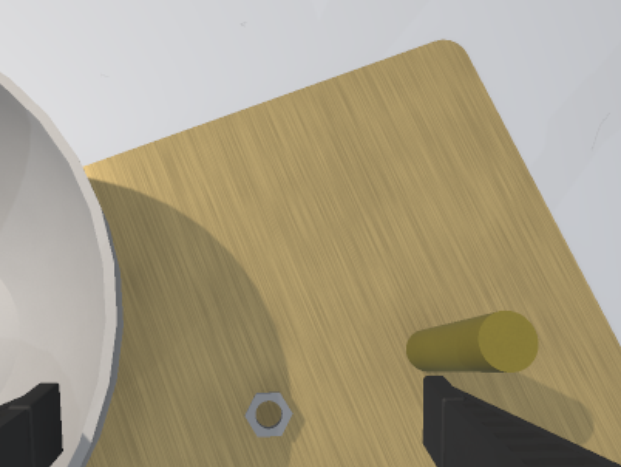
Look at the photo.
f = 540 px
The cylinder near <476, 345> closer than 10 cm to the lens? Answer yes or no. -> no
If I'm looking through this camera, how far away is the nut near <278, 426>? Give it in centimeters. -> Roughly 21 cm from the viewpoint.
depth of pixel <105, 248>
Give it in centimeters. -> 15 cm, roughly.
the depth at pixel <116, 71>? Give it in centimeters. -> 25 cm.
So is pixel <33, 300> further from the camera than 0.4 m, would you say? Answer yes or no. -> no
